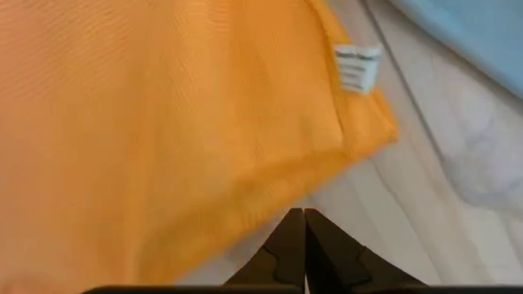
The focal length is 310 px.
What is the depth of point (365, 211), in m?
0.163
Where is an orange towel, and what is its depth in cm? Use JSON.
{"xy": [169, 117], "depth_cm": 13.1}
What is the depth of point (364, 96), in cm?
15.1
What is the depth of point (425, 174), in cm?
17.1
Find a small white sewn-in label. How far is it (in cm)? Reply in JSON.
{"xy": [358, 60], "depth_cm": 14.6}
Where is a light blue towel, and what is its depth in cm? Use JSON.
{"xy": [515, 32], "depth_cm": 15.1}
